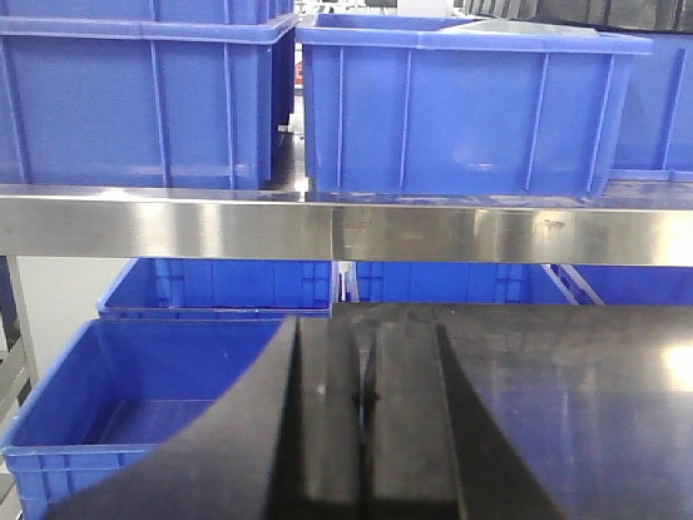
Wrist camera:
Q: Can you see a shelf? True or false?
A: true
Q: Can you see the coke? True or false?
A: false
